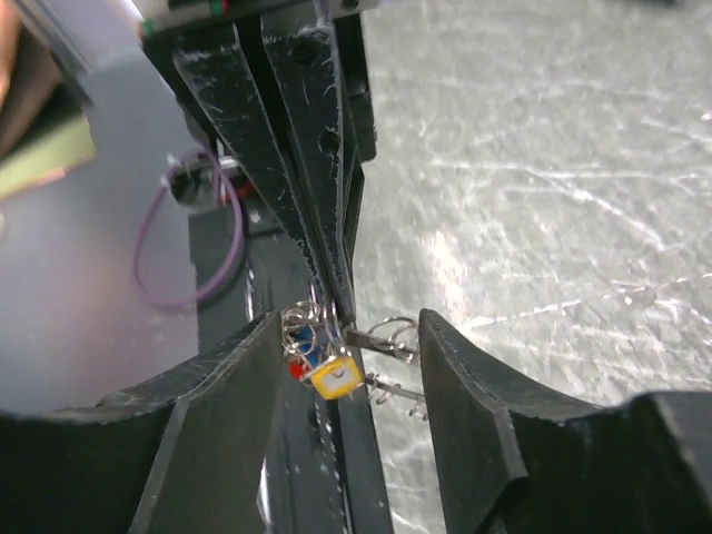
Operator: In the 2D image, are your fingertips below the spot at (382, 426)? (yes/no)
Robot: No.
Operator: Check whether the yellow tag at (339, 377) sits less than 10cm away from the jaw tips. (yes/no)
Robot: Yes.
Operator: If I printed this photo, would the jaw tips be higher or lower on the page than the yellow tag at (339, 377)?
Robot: Higher.
